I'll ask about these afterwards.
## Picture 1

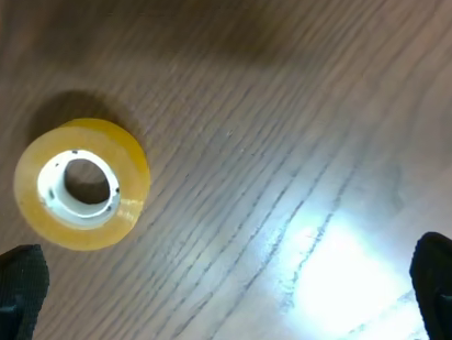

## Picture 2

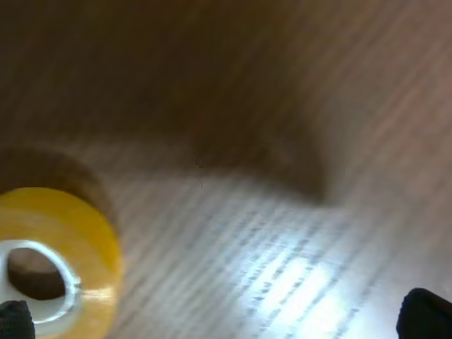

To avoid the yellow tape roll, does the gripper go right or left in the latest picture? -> right
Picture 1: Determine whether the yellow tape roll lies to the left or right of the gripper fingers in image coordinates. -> left
